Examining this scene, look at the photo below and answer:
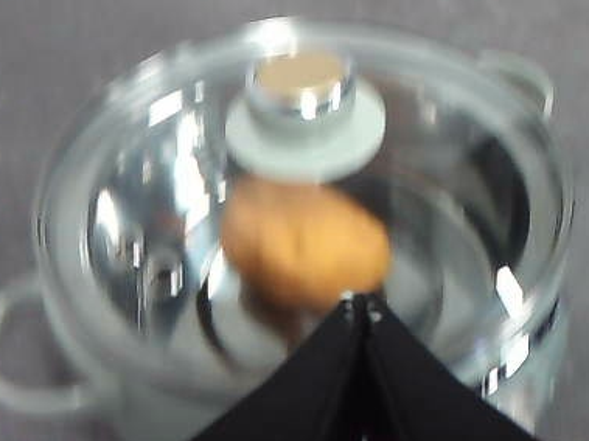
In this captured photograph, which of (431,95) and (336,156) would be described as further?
(431,95)

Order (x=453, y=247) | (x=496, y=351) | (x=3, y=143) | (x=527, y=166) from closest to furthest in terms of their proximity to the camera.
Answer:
(x=496, y=351)
(x=527, y=166)
(x=453, y=247)
(x=3, y=143)

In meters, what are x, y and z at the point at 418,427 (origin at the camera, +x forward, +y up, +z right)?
(0.084, -0.025, 0.015)

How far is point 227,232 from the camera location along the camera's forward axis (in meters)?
0.368

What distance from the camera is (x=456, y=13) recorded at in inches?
25.19

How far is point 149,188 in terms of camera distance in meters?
0.377

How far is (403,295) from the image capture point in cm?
40.9

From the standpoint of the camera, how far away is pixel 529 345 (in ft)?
0.910

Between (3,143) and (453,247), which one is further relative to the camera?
(3,143)

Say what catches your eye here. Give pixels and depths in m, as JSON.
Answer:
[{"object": "orange-brown potato", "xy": [305, 246], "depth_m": 0.345}, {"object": "lid", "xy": [305, 176], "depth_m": 0.287}]

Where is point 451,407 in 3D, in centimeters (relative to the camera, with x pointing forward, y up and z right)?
(8.9, -2.3, 2.0)

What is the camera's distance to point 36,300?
32.7 centimetres

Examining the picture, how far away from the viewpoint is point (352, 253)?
1.130 feet

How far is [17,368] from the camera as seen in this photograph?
44.3 cm

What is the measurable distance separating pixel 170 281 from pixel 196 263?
0.079 ft

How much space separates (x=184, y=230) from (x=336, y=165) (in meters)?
0.134

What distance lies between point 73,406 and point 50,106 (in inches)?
14.88

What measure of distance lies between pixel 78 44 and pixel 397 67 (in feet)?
1.252
